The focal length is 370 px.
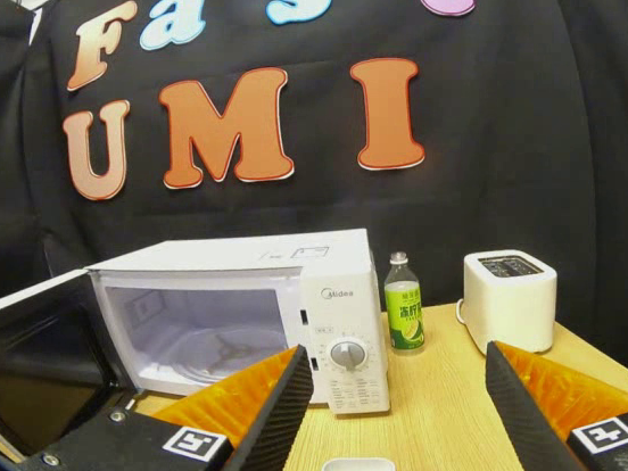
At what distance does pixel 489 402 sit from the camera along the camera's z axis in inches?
16.25

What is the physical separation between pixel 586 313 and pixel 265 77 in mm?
1148

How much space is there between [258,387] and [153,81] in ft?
3.335

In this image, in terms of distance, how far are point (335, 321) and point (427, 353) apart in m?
0.298

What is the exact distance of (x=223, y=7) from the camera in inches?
32.23

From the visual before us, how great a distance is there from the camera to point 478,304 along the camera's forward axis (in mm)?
555

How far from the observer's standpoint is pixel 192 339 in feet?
2.187

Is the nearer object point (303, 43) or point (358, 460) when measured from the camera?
point (358, 460)

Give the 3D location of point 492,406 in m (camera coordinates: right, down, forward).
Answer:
(0.221, 0.275, 0.401)

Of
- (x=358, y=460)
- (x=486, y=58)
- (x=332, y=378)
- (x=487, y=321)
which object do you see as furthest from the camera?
(x=486, y=58)

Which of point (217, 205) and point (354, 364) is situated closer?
point (354, 364)

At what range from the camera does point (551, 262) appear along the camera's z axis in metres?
0.802

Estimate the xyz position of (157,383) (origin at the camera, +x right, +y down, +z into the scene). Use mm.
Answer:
(-267, 278, 514)

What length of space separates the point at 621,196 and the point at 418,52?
68.7cm

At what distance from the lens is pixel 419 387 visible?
49.9cm

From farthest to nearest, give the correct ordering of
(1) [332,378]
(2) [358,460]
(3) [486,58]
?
(3) [486,58], (1) [332,378], (2) [358,460]

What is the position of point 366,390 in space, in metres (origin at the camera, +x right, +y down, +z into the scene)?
(0.056, 0.227, 0.424)

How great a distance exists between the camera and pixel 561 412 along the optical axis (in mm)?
82

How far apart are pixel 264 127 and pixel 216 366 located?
24.59 inches

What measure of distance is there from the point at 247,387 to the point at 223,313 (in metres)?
0.620

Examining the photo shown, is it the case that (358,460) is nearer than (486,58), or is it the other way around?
(358,460)

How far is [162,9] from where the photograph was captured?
2.708 feet

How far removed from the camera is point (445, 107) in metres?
0.792
